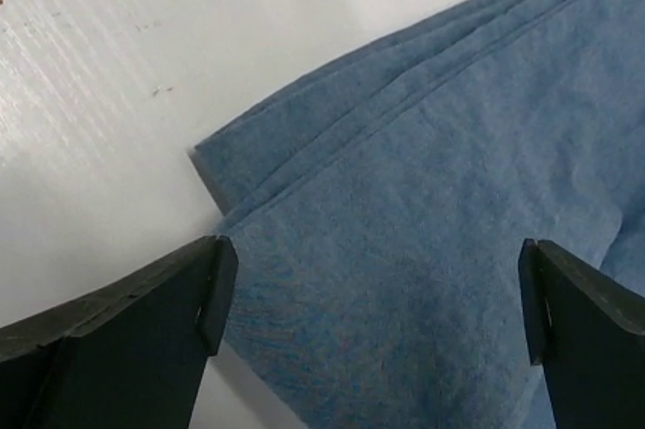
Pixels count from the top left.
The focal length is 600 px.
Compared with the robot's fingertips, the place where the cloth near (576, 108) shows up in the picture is higher.
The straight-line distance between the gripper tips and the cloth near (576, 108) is 7 inches.
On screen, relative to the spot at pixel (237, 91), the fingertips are lower.
